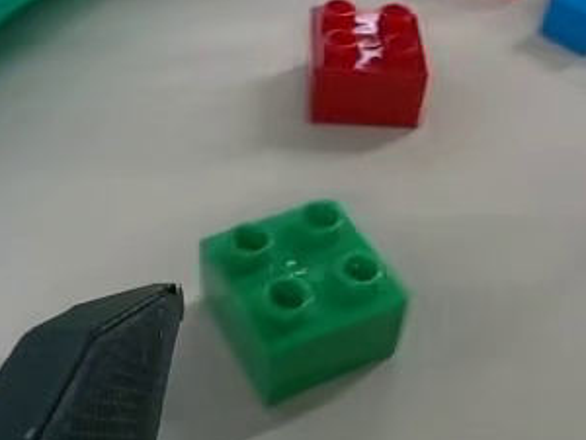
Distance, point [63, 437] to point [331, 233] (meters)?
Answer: 0.096 m
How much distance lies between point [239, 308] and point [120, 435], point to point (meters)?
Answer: 0.069 m
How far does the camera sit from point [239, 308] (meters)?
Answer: 0.148 m
